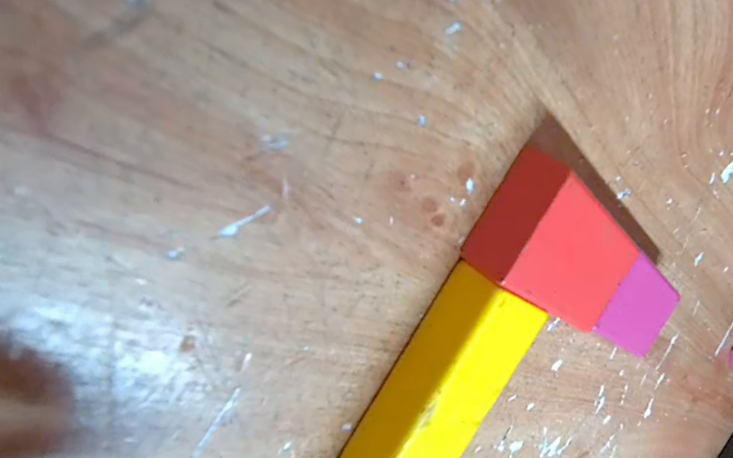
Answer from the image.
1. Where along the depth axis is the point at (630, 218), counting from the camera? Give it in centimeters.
about 19.1 centimeters
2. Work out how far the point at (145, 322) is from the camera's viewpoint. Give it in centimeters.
about 10.4 centimeters
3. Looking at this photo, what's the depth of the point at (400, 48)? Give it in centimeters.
about 10.9 centimeters
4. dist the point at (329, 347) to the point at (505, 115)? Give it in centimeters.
about 6.1 centimeters
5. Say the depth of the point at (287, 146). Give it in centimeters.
about 10.4 centimeters
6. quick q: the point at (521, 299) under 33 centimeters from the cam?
yes
